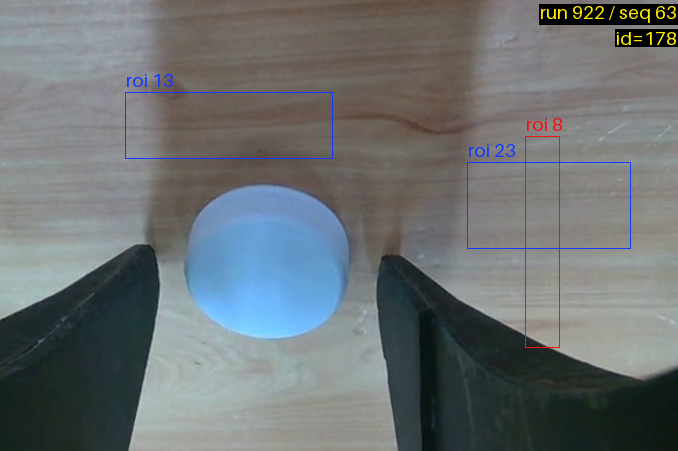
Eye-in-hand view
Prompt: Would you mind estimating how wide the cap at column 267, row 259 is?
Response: Around 3.8cm.

